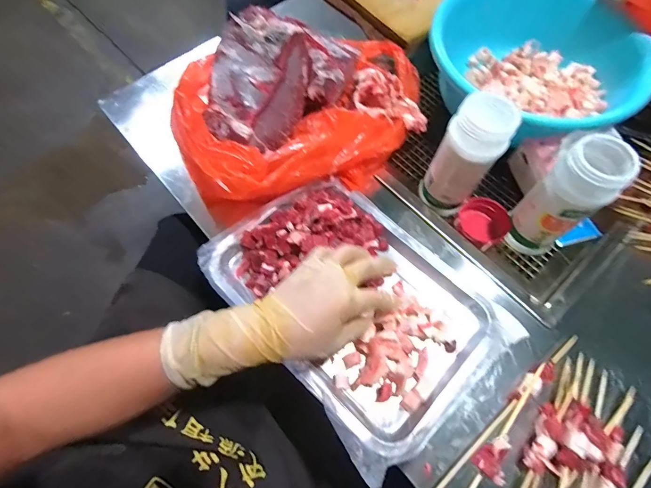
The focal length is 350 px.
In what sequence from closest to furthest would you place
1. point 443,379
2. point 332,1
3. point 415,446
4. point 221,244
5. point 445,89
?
point 415,446
point 443,379
point 221,244
point 445,89
point 332,1

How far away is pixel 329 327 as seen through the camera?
298 mm

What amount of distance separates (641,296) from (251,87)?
0.542m

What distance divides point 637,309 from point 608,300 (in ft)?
0.117

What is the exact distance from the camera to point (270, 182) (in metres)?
0.387

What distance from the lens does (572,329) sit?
40.3 cm

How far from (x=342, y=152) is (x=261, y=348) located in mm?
262

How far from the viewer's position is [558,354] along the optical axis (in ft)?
1.261

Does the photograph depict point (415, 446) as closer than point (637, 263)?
Yes

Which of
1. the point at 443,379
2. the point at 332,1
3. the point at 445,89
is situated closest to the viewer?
the point at 443,379

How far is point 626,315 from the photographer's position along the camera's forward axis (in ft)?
1.375

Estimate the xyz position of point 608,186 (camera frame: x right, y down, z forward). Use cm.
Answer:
(27.1, -5.5, 33.5)

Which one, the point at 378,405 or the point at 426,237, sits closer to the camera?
the point at 426,237

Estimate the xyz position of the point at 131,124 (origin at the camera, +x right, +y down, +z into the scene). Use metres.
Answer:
(-0.302, -0.186, 0.544)

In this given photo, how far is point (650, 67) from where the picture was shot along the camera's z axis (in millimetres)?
457

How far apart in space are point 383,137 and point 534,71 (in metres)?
0.331

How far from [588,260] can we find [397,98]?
32.4 centimetres

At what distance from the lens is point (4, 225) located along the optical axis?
1556 mm

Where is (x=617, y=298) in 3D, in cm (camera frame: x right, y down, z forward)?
(35.7, 6.7, 42.8)

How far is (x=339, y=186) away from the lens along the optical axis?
46.5 centimetres

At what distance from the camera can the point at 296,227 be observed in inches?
15.71

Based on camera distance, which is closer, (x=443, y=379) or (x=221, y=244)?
(x=443, y=379)

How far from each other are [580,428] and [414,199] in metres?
0.300
